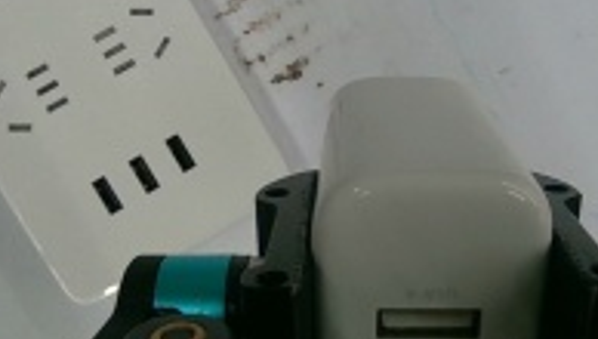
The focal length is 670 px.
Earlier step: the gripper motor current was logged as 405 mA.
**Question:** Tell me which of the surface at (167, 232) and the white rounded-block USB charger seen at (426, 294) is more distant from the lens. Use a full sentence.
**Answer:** Between the surface at (167, 232) and the white rounded-block USB charger seen at (426, 294), the object deeper in the scene is the surface at (167, 232).

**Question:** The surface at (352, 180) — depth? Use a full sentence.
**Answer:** The surface at (352, 180) lies at roughly 3.3 inches from the camera.

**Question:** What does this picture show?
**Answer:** It shows a black gripper around a white USB charger, with a white power strip lying on a pale, marked surface behind it.

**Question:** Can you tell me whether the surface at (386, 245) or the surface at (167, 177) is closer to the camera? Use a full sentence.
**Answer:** Between the surface at (167, 177) and the surface at (386, 245), the nearer to the camera turns out to be the surface at (386, 245).

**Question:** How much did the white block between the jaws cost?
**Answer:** The photo can't tell me its price.

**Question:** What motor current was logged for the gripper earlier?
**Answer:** 405 mA

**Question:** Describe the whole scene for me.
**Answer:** A white rounded block with a USB port sits between the black jaws of a gripper, which has a teal band on its left side. Behind it on the left is a flat white panel with socket slots and three dark rectangular openings. The surface underneath is pale, with some brownish marks near the top.

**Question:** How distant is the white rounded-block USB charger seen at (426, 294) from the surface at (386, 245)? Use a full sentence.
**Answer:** Going straight from the surface at (386, 245) to the white rounded-block USB charger seen at (426, 294) covers 0.3 inches.

